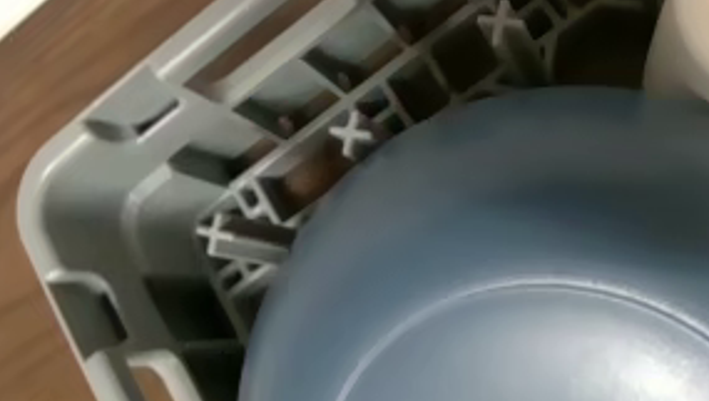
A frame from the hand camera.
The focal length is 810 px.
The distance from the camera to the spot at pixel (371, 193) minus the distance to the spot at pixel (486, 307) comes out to 3.1cm.
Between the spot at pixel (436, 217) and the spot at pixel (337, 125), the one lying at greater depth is the spot at pixel (337, 125).
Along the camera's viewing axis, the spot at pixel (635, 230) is 16.9cm out.
